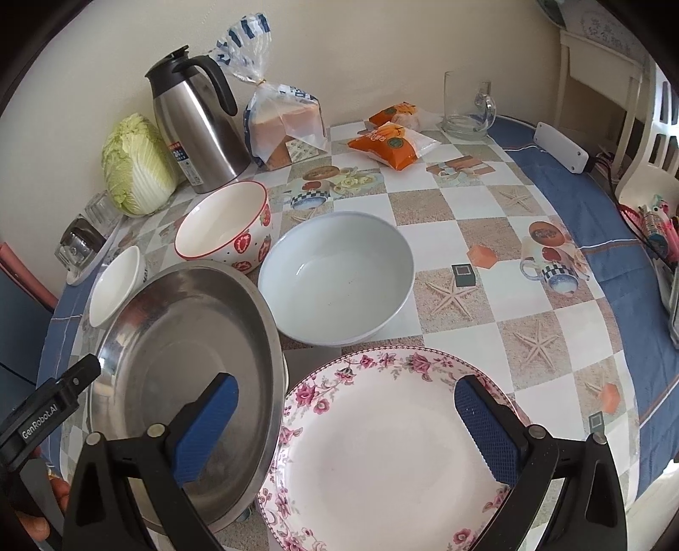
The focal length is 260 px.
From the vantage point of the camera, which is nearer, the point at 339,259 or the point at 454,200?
the point at 339,259

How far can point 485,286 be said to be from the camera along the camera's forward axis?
8.17 inches

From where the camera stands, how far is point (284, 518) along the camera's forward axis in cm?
12.5

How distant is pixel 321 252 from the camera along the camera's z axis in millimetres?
217

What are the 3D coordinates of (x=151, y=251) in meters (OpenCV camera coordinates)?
(-0.315, -0.078, 0.335)

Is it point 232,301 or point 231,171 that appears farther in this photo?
point 231,171

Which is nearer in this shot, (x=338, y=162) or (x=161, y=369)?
(x=161, y=369)

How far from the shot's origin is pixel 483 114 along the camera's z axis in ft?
0.93

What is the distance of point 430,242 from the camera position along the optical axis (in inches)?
9.52

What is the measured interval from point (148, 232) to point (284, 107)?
32.7cm

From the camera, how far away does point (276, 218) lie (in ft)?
0.99

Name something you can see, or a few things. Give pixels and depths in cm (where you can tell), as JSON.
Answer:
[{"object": "floral plate", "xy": [395, 449], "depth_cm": 15.3}, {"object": "glass mug", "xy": [465, 106]}, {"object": "white power strip", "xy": [560, 146]}, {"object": "round pale bowl", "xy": [335, 276], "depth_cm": 21.5}]

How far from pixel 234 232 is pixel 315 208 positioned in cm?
10.6

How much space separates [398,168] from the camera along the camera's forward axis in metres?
0.29

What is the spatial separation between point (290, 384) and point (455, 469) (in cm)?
13.9

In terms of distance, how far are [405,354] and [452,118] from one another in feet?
1.38

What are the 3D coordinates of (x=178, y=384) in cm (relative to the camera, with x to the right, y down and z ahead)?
(-14.1, 7.3, 18.1)

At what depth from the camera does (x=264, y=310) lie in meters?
0.16
